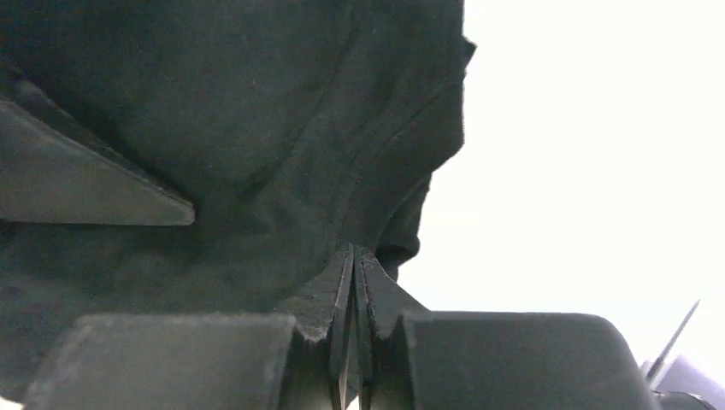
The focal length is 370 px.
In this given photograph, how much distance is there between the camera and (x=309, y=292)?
3.61 inches

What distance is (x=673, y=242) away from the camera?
265 millimetres

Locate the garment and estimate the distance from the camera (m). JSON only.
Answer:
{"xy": [214, 102], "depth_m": 0.163}

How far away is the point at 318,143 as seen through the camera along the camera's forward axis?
0.169 m

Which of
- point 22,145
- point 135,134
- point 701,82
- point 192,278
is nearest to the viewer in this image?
point 22,145

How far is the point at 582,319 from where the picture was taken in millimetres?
33

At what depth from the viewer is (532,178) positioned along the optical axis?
0.234m

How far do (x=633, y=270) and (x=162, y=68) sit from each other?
0.326 meters

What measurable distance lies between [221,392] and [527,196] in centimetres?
24.3

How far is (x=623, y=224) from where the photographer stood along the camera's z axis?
0.837ft

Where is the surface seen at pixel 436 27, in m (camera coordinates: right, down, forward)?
(0.031, -0.071, 0.147)

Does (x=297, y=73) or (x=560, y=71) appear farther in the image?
(x=560, y=71)

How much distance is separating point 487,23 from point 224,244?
181 millimetres

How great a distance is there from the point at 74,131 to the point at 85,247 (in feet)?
0.230

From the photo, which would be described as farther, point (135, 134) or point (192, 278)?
point (192, 278)

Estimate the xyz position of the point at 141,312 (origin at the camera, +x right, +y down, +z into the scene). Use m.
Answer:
(-0.119, 0.059, 0.201)

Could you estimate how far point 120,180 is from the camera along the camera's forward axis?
153 mm

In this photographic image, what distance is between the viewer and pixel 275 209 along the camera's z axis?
18.2 cm
